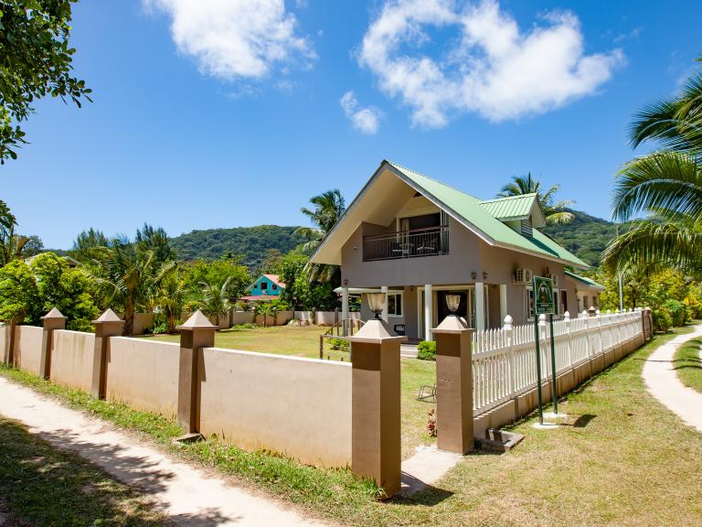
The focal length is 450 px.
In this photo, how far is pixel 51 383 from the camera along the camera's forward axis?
418 inches

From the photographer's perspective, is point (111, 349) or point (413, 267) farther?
point (413, 267)

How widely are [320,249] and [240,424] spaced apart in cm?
1159

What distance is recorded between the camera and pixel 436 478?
476 cm

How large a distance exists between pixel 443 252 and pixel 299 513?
473 inches

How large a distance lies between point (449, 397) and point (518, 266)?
12726mm

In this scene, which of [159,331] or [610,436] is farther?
[159,331]

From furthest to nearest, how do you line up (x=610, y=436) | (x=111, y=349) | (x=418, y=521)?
1. (x=111, y=349)
2. (x=610, y=436)
3. (x=418, y=521)

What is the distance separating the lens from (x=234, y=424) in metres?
5.99

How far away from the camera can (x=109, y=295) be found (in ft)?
78.5

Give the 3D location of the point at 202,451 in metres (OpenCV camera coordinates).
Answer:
(-1.90, 2.40, 5.72)

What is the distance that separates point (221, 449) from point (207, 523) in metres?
1.88

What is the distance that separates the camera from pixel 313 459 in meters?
5.07

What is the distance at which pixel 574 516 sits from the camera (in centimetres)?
393

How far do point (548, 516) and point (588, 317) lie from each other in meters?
8.91

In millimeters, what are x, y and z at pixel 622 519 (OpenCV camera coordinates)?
(2368, 2225, 3884)

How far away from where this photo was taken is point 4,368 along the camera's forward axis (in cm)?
1272

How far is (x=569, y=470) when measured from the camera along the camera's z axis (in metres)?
4.94

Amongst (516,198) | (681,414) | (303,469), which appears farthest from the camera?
(516,198)

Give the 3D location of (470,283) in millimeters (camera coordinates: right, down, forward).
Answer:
(3876, 642, 14498)

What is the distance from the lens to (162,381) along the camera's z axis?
7409 millimetres

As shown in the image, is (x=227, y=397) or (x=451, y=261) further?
(x=451, y=261)

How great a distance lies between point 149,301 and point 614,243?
23.3 metres
